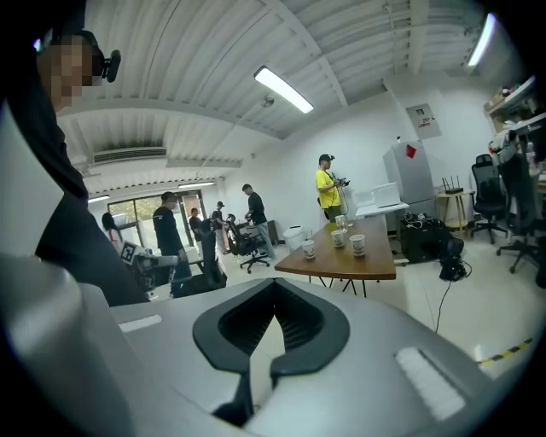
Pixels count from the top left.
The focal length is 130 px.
**Question:** depth from camera for point (274, 166)
Measure in m. Roughly is fine. Number only.
**Answer:** 3.4

**Question:** Compare point (230, 178) with point (274, 141): which one is closer to the camera?
**Answer:** point (274, 141)

**Question:** is point (357, 181) closer than 3.3 meters to the camera
**Answer:** yes

